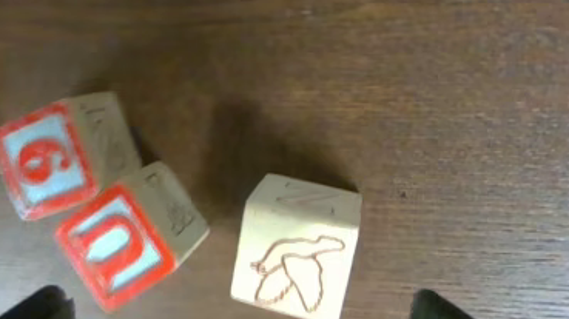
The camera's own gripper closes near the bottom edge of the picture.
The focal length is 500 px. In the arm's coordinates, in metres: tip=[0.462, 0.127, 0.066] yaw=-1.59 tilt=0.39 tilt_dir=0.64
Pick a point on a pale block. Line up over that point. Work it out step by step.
Pale block: at (296, 245)
Where the gripper would land: (273, 243)
Error right in the image ≈ 0.006 m
Error up in the image ≈ -0.001 m
Image right, in the arm's axes = (cos(yaw), sin(yaw)) = (cos(-1.59), sin(-1.59)) = (-0.019, -1.000)
Image up, in the arm's axes = (-sin(yaw), cos(yaw)) = (1.000, -0.019)
Move = error right · image right + error up · image up = 0.006 · (-0.019, -1.000) + (-0.001) · (1.000, -0.019) = (-0.001, -0.006) m
New position = tip + move = (0.462, 0.127) + (-0.001, -0.006) = (0.461, 0.121) m
Length of the move = √((-0.001)² + (-0.006)²) = 0.006 m
Lined up before the move (within 0.02 m)? 0.006 < 0.02, so yes
